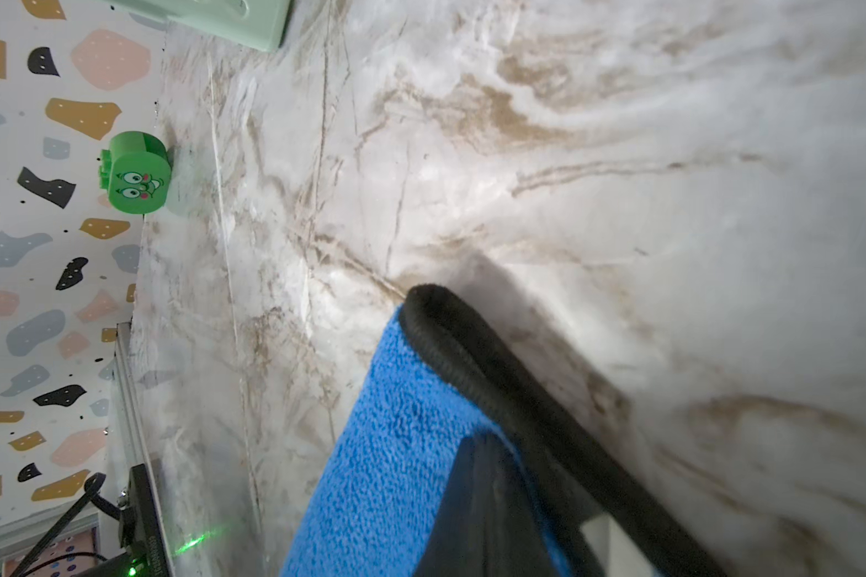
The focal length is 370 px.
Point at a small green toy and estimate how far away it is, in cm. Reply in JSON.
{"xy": [136, 169], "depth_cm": 31.5}
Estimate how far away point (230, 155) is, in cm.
23.7
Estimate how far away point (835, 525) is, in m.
0.059
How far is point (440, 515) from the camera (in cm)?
6.9
